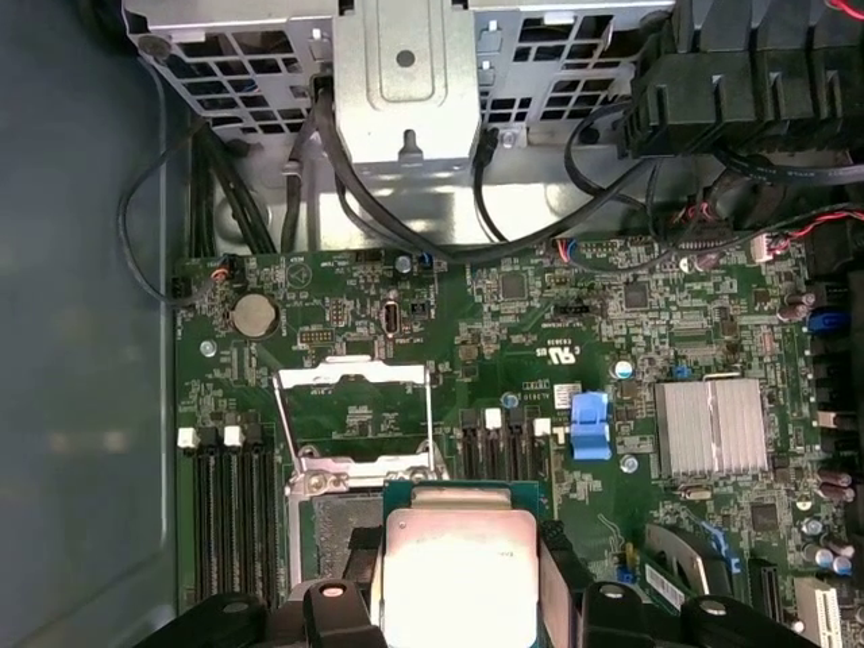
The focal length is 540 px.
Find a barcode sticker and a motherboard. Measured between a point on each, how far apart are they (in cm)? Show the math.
Barcode sticker: at (664, 587), depth ≈ 20.0 cm
Motherboard: at (577, 384), depth ≈ 25.1 cm
Difference across the image ≈ 7.4 cm
Depth difference = 25.1 − 20.0 = 5.1 cm
Straight-line distance = √(difference across the image² + depth difference²) = √(7.4² + 5.1²) = 9.0 cm
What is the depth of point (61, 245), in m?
0.18
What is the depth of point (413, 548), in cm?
14.6
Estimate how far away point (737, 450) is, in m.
0.24
